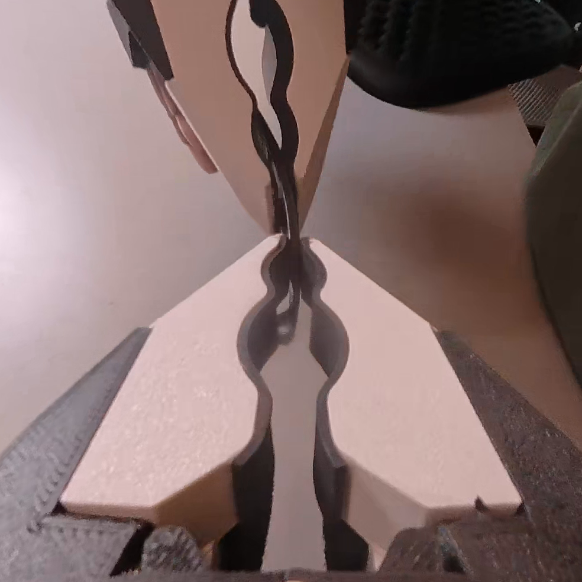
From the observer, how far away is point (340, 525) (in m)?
0.176

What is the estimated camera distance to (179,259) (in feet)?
0.765

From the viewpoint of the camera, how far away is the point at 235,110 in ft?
0.494

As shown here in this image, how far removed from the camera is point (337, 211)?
25.7cm

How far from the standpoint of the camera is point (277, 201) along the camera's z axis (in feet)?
0.557

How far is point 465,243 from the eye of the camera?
0.251 meters

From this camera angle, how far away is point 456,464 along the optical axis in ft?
0.230

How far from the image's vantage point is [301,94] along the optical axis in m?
0.155

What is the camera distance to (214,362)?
0.289 ft
